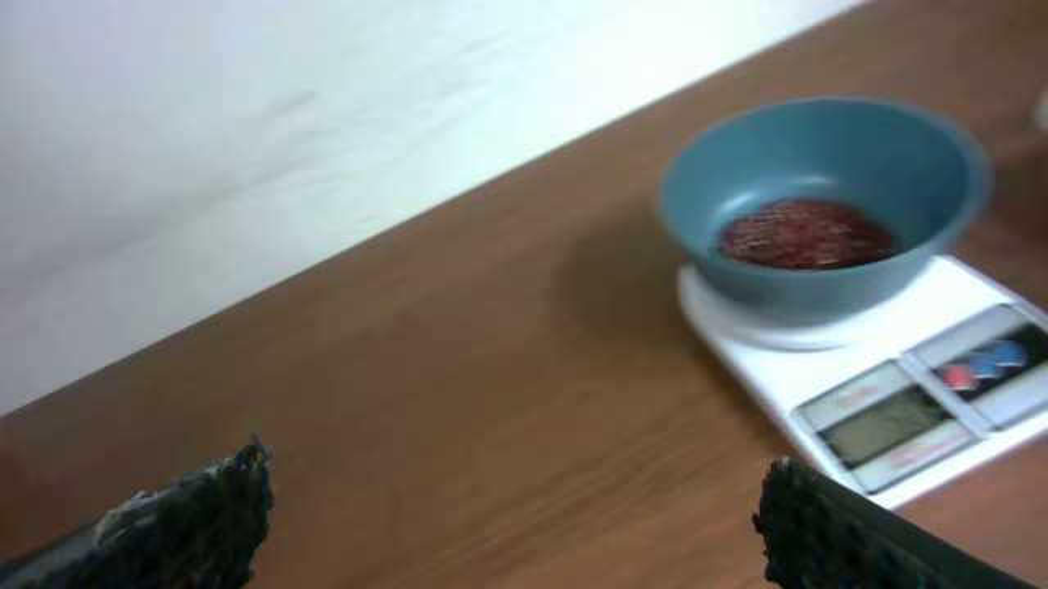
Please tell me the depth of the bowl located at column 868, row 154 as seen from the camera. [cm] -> 35.2 cm.
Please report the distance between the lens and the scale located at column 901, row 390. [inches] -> 11.5 in.
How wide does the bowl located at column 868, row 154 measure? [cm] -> 16.7 cm.
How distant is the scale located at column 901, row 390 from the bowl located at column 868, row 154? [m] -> 0.160 m.
